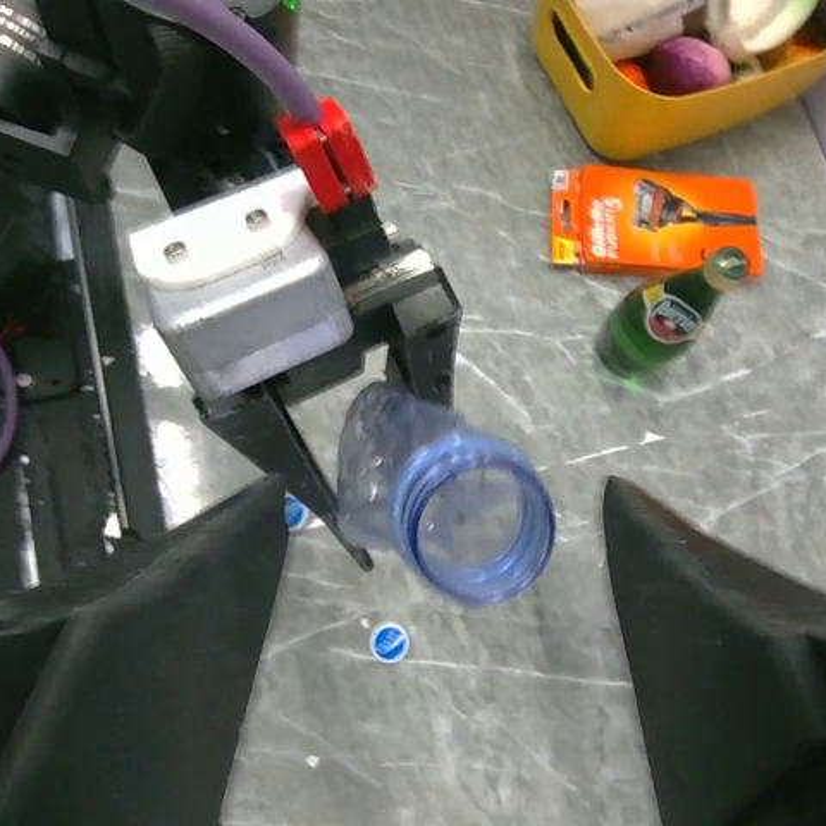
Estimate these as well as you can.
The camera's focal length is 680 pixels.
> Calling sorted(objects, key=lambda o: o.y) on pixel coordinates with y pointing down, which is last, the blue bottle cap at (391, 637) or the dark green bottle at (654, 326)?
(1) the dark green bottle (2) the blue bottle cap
2
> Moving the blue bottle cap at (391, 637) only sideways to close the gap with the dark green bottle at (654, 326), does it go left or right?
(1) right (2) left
1
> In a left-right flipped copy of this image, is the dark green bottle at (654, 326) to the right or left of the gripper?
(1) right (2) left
2
